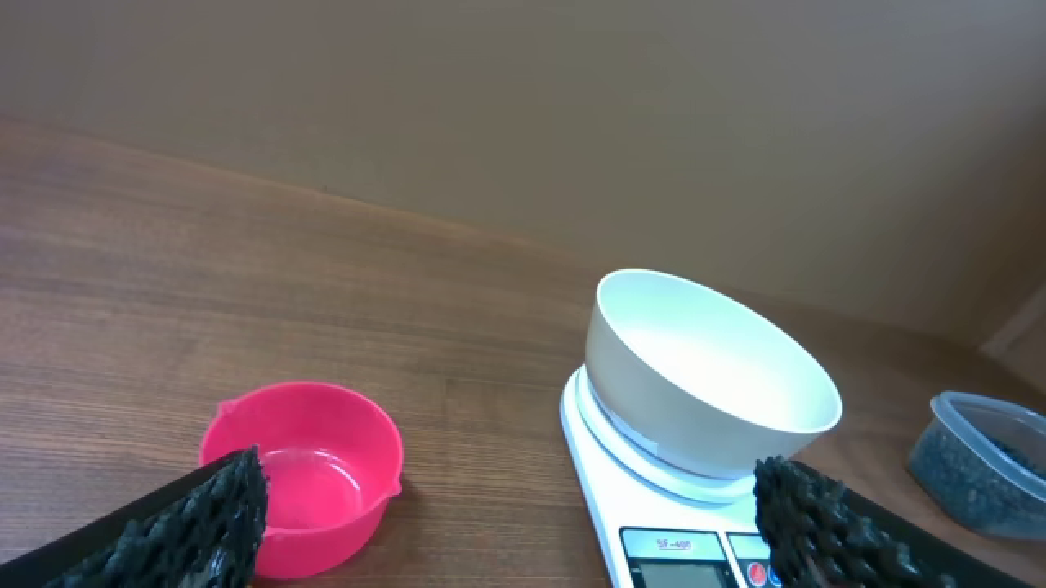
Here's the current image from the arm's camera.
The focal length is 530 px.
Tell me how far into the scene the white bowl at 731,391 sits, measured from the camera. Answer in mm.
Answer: 410
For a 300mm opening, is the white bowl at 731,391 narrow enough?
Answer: yes
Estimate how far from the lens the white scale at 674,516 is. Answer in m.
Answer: 0.31
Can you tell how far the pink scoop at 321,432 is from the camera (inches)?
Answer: 11
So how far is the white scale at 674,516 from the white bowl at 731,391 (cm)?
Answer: 13
